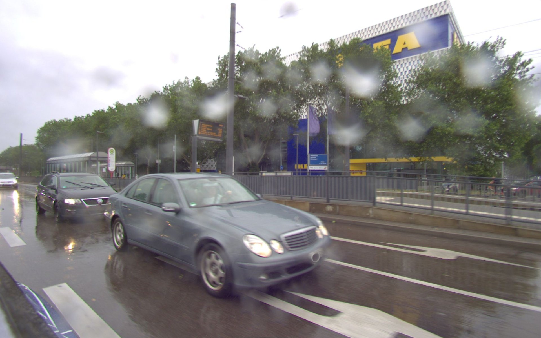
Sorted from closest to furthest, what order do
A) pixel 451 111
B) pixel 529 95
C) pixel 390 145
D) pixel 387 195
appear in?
pixel 387 195, pixel 529 95, pixel 451 111, pixel 390 145

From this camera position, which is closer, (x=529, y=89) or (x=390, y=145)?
(x=529, y=89)

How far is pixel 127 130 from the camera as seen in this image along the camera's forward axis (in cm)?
5303

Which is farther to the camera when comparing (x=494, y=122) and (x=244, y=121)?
(x=244, y=121)

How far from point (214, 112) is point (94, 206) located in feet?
128

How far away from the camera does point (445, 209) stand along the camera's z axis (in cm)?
765

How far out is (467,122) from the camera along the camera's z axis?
92.3ft

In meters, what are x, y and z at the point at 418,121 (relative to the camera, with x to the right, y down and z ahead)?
(20.02, -5.99, 36.89)

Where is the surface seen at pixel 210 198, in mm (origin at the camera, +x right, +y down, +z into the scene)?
(-1024, 549, 5197)

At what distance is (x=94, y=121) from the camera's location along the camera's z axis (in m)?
71.6

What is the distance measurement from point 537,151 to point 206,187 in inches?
2301

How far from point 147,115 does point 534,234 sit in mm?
51590

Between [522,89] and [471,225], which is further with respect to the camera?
[522,89]

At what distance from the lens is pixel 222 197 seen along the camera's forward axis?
5.39 meters

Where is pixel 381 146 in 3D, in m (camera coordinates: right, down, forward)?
(14.40, -2.65, 35.04)

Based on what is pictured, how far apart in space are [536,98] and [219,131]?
3228 centimetres

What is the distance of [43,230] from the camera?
7.44m

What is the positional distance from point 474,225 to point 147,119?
5063cm

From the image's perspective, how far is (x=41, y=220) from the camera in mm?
9108

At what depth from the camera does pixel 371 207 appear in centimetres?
773

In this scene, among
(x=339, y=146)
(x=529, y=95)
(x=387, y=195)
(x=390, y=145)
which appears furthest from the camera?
(x=339, y=146)

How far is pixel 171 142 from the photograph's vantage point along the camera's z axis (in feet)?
187

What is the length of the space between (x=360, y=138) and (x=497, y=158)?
14979 millimetres
